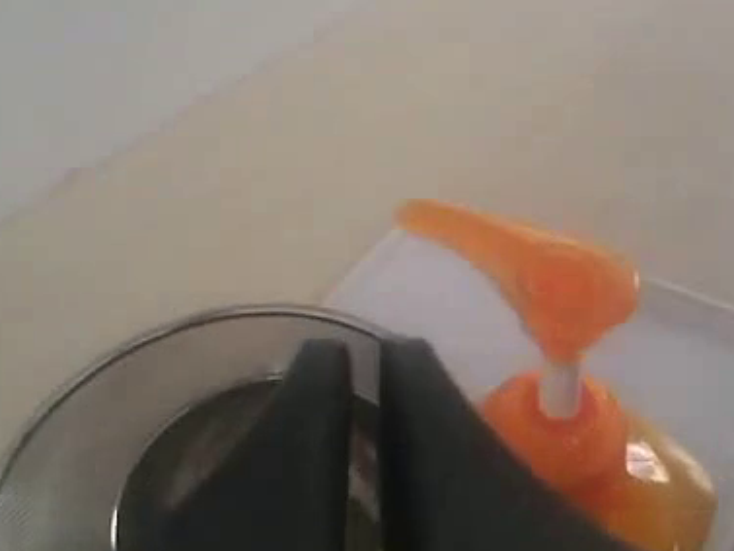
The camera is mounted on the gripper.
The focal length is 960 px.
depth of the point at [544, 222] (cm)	65.0
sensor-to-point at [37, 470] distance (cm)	45.0
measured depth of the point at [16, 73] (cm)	64.1
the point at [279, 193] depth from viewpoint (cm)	69.6
